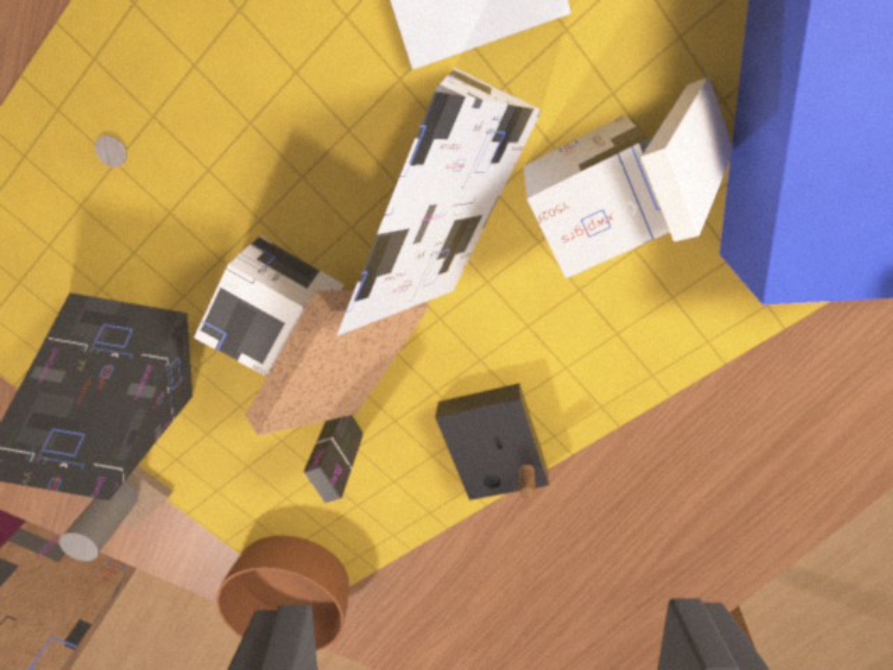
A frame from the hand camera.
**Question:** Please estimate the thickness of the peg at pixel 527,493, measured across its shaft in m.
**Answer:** 0.011

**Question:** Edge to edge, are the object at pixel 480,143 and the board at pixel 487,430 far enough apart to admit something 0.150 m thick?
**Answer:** No

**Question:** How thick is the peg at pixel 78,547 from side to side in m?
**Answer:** 0.029

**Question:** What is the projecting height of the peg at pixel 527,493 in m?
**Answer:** 0.023

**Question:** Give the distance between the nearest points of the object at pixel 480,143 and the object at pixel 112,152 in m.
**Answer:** 0.161

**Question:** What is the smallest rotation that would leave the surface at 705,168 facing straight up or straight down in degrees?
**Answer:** 63

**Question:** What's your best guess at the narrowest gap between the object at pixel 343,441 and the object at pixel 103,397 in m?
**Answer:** 0.103

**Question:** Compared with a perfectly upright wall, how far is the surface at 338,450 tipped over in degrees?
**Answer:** 0

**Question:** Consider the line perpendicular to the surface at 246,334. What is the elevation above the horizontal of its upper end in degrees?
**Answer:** 90

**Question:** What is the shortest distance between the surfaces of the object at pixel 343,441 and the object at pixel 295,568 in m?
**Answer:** 0.114

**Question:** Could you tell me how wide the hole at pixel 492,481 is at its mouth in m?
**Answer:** 0.013

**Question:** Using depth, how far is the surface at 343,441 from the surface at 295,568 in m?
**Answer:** 0.135

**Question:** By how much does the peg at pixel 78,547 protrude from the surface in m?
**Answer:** 0.055

